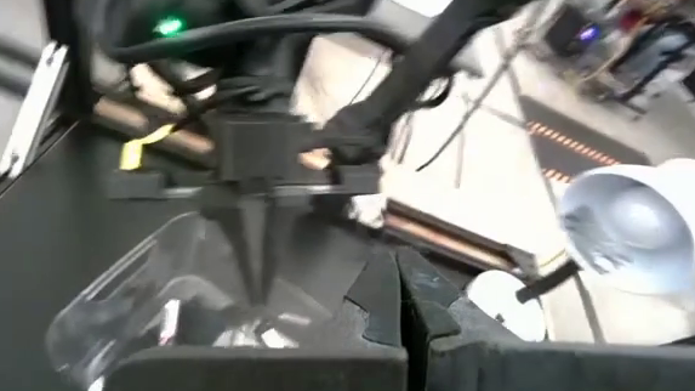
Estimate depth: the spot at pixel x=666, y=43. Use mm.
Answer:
3769
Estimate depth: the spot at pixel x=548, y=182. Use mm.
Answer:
2657
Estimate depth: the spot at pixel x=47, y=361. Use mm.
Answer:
359
